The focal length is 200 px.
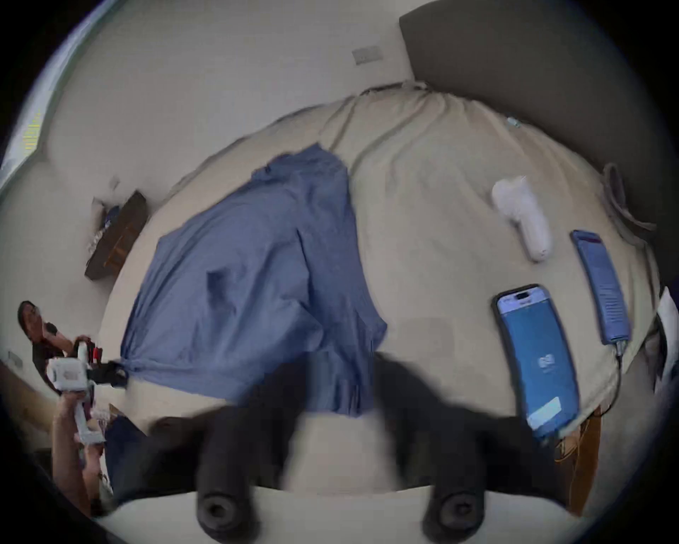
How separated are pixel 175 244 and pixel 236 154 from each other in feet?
1.935

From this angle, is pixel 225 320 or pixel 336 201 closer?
pixel 225 320

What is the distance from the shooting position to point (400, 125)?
43.2 centimetres

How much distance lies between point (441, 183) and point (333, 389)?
1.038 ft

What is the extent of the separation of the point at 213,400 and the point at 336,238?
270 mm

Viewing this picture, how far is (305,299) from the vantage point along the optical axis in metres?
0.223

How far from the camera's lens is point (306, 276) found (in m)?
0.243

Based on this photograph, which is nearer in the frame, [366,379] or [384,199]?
[366,379]

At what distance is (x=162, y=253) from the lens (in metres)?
0.480

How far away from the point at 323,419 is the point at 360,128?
0.648 metres

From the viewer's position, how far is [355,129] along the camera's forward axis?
48.8 cm

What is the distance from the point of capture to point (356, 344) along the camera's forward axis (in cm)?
18.5

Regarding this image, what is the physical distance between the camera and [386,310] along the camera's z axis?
19.8 cm

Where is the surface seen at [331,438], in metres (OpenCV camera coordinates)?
(-0.008, 0.153, 0.144)

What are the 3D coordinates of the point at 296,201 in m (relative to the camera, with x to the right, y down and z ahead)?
(-0.078, -0.129, 0.348)

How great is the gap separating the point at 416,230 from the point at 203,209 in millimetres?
615

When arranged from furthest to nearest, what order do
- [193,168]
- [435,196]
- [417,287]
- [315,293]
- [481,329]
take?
[193,168]
[435,196]
[315,293]
[417,287]
[481,329]

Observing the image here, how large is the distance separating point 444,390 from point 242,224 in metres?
0.424

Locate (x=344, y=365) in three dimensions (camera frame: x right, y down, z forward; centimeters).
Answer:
(0.4, 8.6, 17.4)

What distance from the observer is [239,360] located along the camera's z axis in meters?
0.207

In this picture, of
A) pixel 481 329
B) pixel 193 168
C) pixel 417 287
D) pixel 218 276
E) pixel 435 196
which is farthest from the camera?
pixel 193 168

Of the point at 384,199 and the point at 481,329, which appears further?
the point at 384,199

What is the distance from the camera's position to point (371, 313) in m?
0.200
